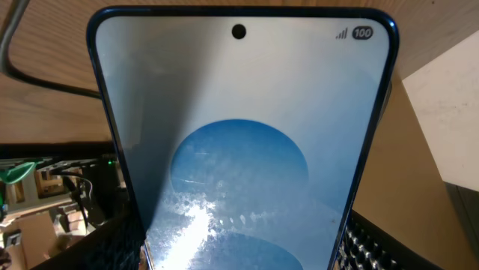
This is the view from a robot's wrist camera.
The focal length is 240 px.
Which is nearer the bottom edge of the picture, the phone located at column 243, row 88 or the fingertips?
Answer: the fingertips
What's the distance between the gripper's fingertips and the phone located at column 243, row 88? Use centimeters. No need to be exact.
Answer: 6 centimeters
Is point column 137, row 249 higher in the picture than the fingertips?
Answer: no
